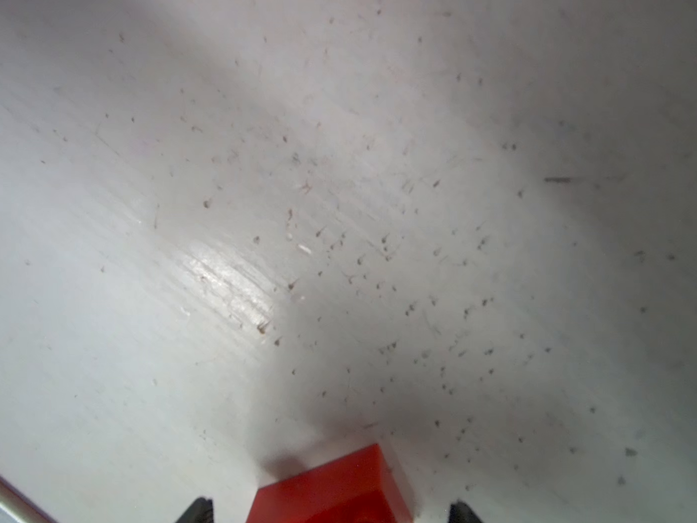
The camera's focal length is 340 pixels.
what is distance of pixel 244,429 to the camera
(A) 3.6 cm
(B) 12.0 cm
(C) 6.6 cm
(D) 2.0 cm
(B) 12.0 cm
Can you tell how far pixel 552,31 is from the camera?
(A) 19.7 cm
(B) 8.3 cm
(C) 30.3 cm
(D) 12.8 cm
(B) 8.3 cm
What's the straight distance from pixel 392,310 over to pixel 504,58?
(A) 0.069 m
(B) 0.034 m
(A) 0.069 m
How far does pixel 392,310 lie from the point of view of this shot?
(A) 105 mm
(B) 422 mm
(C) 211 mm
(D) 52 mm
(A) 105 mm
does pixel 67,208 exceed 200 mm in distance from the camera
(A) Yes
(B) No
(B) No
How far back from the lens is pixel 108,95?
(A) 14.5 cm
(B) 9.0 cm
(B) 9.0 cm
